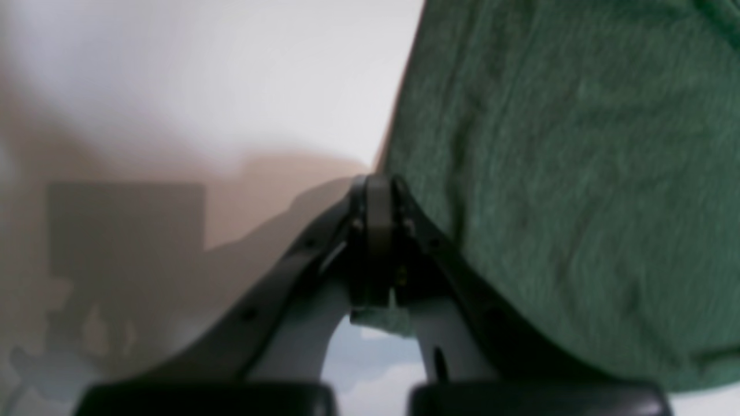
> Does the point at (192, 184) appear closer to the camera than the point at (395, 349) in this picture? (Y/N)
Y
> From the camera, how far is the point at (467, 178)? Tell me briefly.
The point at (467, 178) lies at roughly 144 millimeters from the camera.
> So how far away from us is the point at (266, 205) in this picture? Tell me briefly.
The camera sees the point at (266, 205) at a depth of 134 millimeters.
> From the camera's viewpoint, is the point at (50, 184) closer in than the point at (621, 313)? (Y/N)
Y
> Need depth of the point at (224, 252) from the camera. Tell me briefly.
The range from the camera to the point at (224, 252) is 135 millimeters.
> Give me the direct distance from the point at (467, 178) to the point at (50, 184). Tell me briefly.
From the point at (467, 178) to the point at (50, 184) it is 170 millimeters.
